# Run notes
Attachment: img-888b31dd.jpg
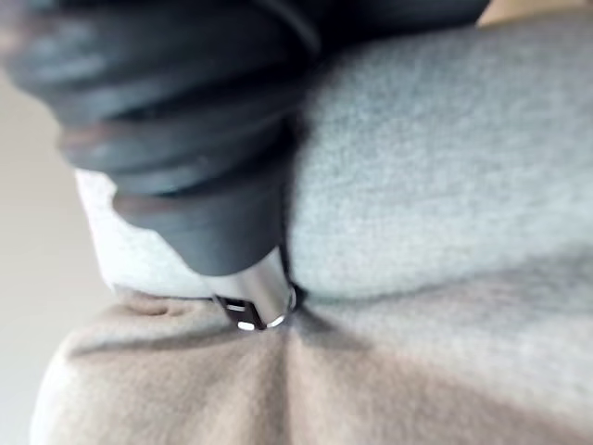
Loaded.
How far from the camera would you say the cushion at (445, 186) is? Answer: In camera coordinates, the cushion at (445, 186) has a depth of 68 millimeters.
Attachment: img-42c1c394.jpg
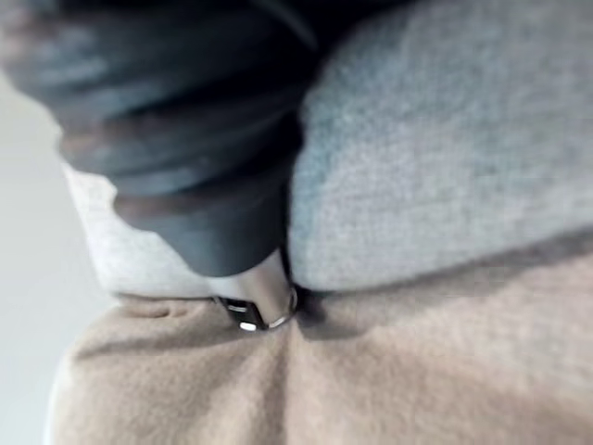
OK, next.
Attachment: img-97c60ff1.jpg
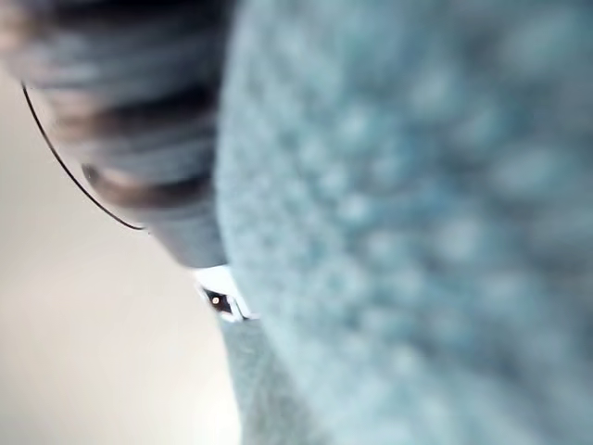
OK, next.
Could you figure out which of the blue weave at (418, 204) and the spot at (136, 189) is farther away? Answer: In this photo, of the blue weave at (418, 204) and the spot at (136, 189), the more distant one is the spot at (136, 189).
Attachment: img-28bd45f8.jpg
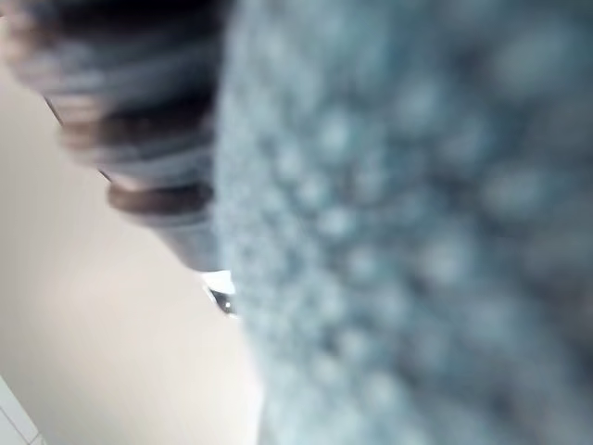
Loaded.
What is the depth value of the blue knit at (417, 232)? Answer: The camera is separated from the blue knit at (417, 232) by 33 millimeters.
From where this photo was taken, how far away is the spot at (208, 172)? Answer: From the lens, the spot at (208, 172) is about 92 millimeters away.
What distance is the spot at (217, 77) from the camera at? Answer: Relative to the camera, the spot at (217, 77) sits at a depth of 75 millimeters.
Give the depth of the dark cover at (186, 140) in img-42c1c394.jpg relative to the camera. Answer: The depth of the dark cover at (186, 140) in img-42c1c394.jpg is 47 millimeters.
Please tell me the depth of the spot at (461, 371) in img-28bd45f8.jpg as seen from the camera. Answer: Seen from the camera, the spot at (461, 371) in img-28bd45f8.jpg lies at a depth of 30 millimeters.
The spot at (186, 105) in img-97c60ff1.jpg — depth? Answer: The spot at (186, 105) in img-97c60ff1.jpg appears at a camera distance of 64 millimeters.
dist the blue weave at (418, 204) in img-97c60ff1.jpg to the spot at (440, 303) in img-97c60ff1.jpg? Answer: A string stretched from the blue weave at (418, 204) in img-97c60ff1.jpg to the spot at (440, 303) in img-97c60ff1.jpg would measure 15 millimeters.
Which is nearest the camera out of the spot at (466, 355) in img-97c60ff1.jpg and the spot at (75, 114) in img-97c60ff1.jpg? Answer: The spot at (466, 355) in img-97c60ff1.jpg and the spot at (75, 114) in img-97c60ff1.jpg differ in depth, and the closer of them is the spot at (466, 355) in img-97c60ff1.jpg.
